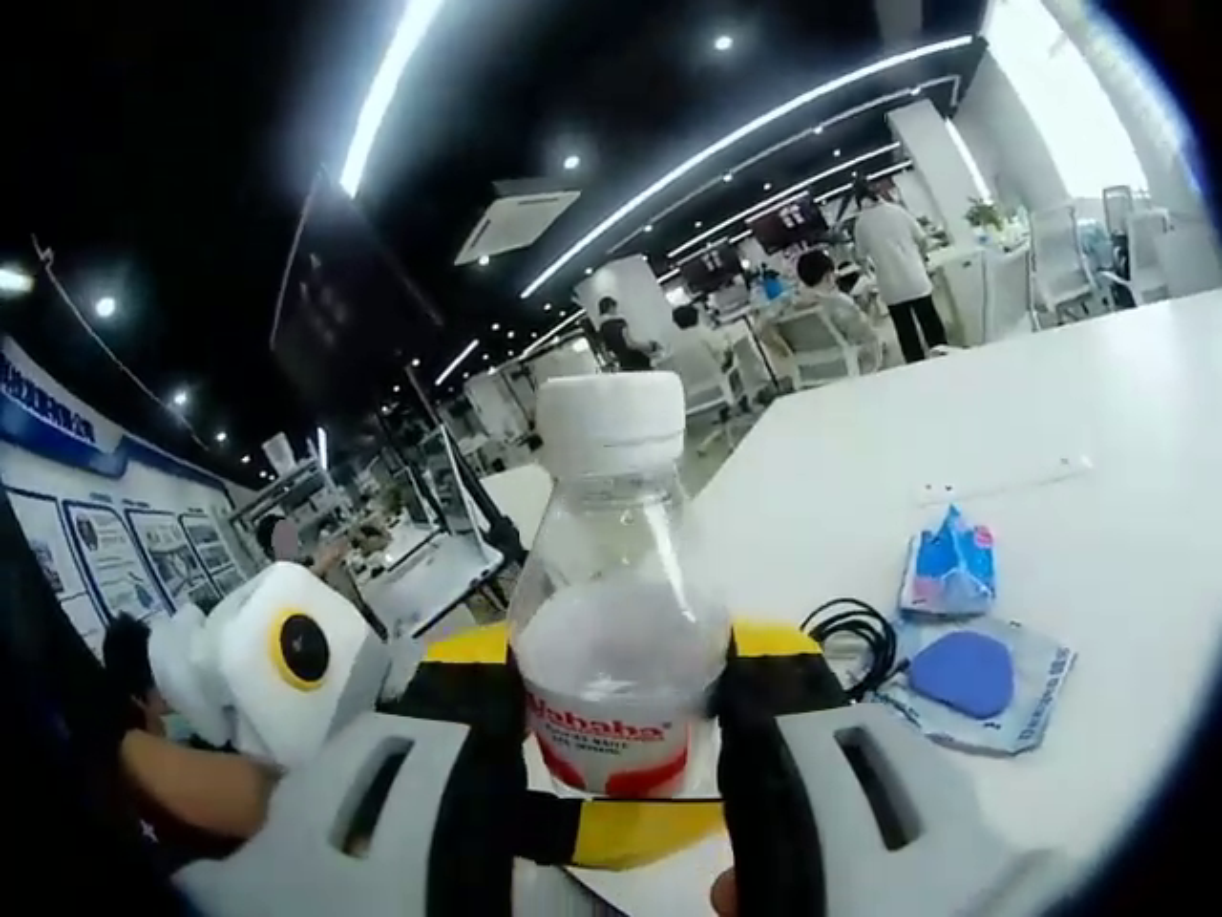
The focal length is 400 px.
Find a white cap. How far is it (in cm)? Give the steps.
Pixel: (617, 421)
Edge pixels: (539, 429), (684, 418)
Span in pixels = sqrt((684 - 539)**2 + (429 - 418)**2) = 145 px
Actual span ~ 3.0 cm
Distance = focal length * actual span / span in pixels = 400 * 3.0 / 145 = 8.3 cm
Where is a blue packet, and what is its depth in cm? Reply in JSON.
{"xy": [948, 572], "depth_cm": 26.6}
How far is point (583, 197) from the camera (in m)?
3.639
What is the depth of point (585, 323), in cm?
551.4
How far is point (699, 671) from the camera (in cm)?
7.7
